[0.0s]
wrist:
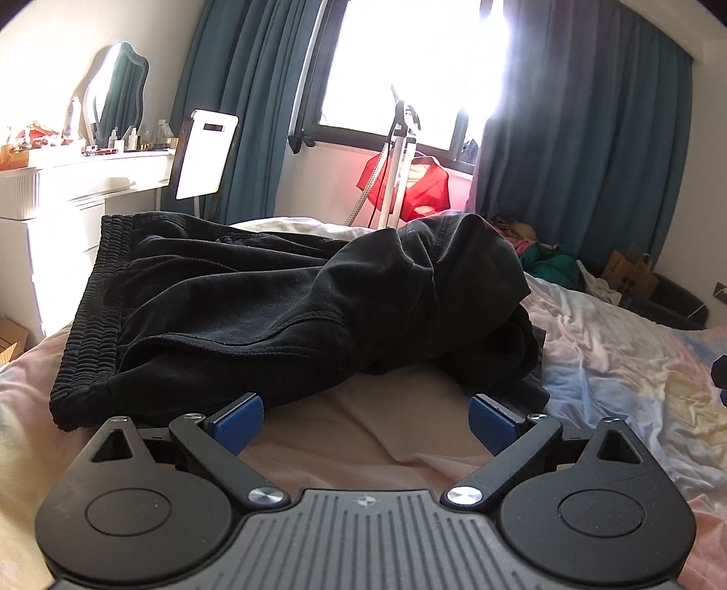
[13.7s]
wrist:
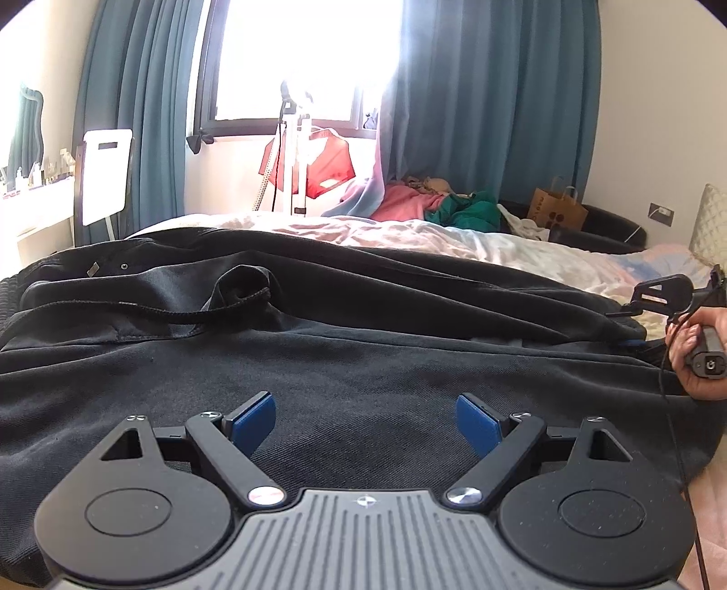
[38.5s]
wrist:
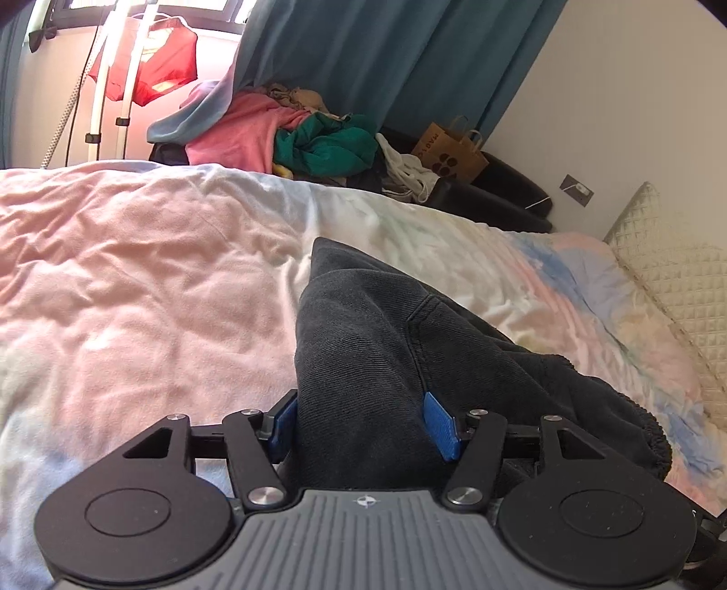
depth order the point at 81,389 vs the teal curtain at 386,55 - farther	teal curtain at 386,55
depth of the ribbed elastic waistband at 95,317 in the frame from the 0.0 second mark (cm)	22.4
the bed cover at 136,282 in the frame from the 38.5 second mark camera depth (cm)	22.9
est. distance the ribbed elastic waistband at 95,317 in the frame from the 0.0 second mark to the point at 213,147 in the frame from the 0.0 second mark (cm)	122.2
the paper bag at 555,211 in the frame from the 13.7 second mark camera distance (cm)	159.1
